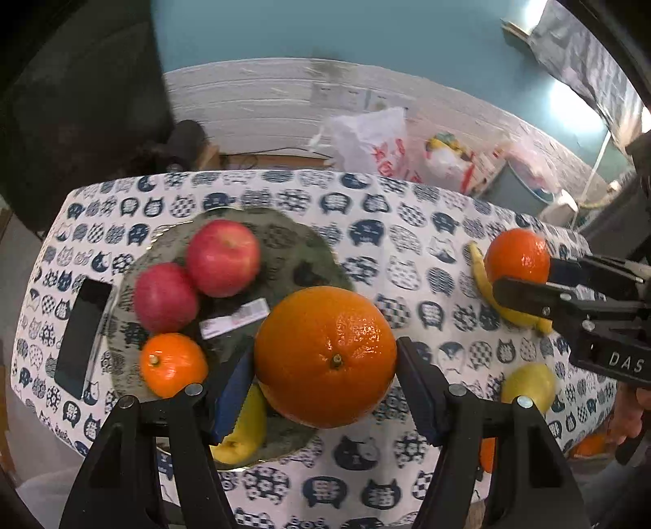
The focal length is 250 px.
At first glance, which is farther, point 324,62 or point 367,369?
point 324,62

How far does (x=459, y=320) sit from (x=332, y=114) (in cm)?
72.4

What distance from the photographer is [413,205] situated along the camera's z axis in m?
0.307

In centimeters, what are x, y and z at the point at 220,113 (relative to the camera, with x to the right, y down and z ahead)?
(-35.1, -54.6, 66.7)

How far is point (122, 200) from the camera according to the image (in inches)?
11.11

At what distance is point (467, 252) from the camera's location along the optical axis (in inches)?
11.71

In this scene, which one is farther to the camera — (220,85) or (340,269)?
(220,85)

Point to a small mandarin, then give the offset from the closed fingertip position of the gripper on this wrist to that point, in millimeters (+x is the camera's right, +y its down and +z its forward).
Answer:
(173, 365), offset (-122, 39, 37)

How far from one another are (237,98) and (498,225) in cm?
79.8

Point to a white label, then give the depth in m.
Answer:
(235, 319), 0.240 m

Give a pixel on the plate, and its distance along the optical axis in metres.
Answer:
(284, 243), 0.278 metres

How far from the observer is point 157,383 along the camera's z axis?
0.159m

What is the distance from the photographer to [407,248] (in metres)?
0.268

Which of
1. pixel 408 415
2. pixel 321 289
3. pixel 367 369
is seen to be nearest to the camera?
pixel 367 369

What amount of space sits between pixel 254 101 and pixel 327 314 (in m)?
0.818

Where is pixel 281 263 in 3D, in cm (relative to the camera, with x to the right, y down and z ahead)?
(-4.6, -1.2, 27.0)

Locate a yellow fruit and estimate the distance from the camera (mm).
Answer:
(243, 431), 135 mm

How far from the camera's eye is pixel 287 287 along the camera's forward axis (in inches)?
10.15

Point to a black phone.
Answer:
(81,337)

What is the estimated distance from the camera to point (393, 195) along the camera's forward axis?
30.4 centimetres

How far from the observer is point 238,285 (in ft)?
0.709

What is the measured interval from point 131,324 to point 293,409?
0.803 ft
